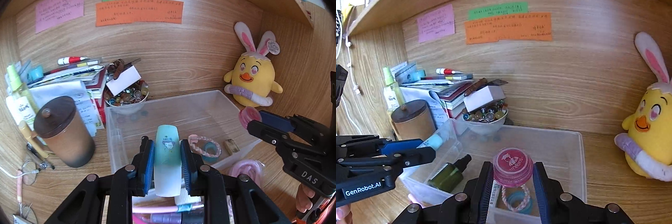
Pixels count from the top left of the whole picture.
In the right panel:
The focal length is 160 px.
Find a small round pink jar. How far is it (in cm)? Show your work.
Position in the image: (513, 166)
Endpoints: (513, 147), (513, 187)
Size in pixels = 187 - 147 = 40 px
Real size: about 3.3 cm
Distance = focal length * real size / size in pixels = 160 * 3.3 / 40 = 13.2 cm
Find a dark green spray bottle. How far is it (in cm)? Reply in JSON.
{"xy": [448, 176], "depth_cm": 23.2}
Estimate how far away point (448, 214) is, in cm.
6.1
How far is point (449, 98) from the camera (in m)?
0.322
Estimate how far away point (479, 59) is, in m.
0.365
